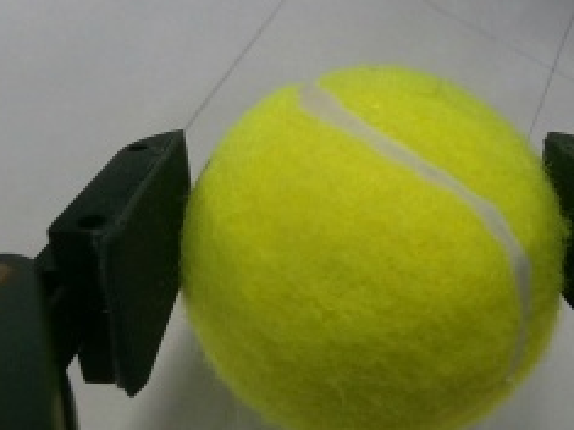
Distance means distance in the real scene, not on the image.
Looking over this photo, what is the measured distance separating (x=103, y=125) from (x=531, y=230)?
0.375 ft

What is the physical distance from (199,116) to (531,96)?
112mm

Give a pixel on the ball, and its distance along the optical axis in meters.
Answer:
(367, 257), 0.076 meters

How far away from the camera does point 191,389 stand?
4.93 inches

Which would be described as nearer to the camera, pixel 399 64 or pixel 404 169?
pixel 404 169

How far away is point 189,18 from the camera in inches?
6.61

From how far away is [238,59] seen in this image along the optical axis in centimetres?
16.4

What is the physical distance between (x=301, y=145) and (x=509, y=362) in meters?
0.048

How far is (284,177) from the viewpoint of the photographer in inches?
3.25

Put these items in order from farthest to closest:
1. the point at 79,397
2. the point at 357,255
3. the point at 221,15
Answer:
1. the point at 221,15
2. the point at 79,397
3. the point at 357,255

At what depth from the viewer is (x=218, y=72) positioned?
0.161 meters

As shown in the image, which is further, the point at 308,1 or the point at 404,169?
the point at 308,1

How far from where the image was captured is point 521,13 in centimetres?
19.1

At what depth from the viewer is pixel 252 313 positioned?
0.084 metres

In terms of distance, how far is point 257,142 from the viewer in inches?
3.48

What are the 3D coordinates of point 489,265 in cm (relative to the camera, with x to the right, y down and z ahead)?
(3.0, 0.7, 7.6)

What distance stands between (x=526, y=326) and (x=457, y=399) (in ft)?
0.053

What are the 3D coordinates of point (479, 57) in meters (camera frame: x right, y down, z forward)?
(0.067, -0.055, 0.179)
